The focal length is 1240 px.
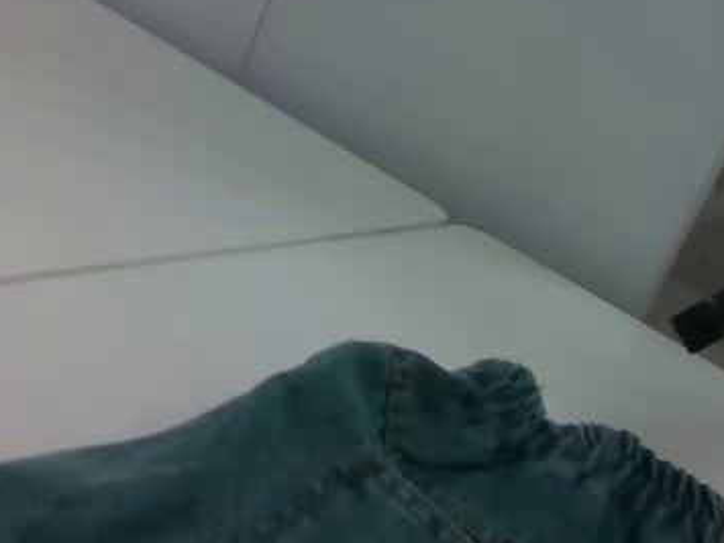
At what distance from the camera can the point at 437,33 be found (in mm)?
936

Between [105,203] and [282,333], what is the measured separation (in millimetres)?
134

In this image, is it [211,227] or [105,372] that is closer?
[105,372]

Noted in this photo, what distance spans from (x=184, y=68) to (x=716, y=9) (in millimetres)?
412

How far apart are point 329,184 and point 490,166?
14.3cm

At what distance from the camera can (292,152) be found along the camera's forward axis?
2.923ft

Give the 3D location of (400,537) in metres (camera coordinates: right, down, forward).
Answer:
(0.012, 0.085, 0.401)

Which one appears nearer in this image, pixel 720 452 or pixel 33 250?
pixel 33 250

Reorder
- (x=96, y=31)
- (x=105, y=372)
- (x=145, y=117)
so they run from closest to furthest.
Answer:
(x=105, y=372), (x=145, y=117), (x=96, y=31)

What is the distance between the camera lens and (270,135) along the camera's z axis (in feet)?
2.976

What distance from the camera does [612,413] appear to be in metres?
0.662

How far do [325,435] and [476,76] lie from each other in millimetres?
546

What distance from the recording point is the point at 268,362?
553mm

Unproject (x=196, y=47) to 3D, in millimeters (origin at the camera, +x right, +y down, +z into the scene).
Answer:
(-140, -190, 1046)

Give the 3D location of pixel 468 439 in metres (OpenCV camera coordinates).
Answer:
(0.039, 0.062, 0.464)

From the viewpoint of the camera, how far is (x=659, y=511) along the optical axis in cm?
46.3

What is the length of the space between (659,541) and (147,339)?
0.222 meters

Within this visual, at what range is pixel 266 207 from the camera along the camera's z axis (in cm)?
75.0

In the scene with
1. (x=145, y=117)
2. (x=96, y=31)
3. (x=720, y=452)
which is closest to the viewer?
(x=720, y=452)

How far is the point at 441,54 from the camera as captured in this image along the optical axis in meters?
0.935

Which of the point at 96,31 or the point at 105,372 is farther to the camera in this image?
the point at 96,31

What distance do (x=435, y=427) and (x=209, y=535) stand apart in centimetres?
11.7

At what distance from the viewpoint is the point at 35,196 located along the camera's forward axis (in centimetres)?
62.3
